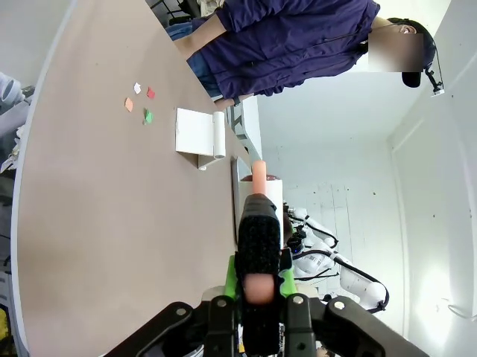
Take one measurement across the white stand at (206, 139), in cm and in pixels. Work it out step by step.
Physical span: about 10.6 cm
Edge pixels: (176, 139), (224, 139)
Apparent span = 224 - 176 = 48 px
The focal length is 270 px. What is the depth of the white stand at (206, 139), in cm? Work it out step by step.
Distance = focal length * physical span / apparent span = 270 * 10.6 / 48 = 59.6 cm
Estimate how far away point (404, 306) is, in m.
3.155
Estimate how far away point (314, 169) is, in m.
4.135
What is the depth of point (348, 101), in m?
3.161
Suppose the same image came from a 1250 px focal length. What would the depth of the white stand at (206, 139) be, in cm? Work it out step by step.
Distance = focal length * physical span / apparent span = 1250 * 10.6 / 48 = 276.0 cm
